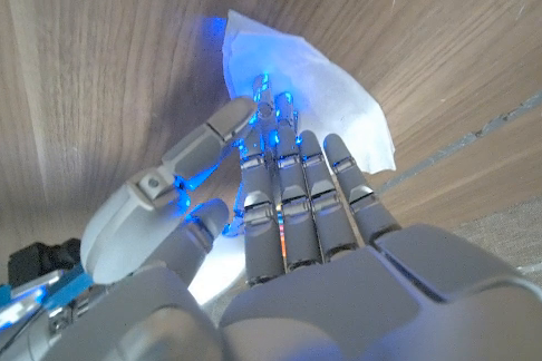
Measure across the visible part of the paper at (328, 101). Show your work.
Real span ≈ 15.5 cm
Endpoints: (223, 42), (391, 137)
Span in the image = √((391 − 223)² + (137 − 42)²) = 193 px
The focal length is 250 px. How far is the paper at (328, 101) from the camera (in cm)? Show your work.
Depth = focal length × real span / span in the image = 250 × 15.5 / 193 = 20.1 cm
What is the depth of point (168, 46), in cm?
16.2
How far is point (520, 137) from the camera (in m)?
0.270
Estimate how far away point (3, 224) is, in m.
0.334
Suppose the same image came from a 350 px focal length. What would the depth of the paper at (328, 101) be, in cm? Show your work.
Depth = focal length × real span / span in the image = 350 × 15.5 / 193 = 28.1 cm
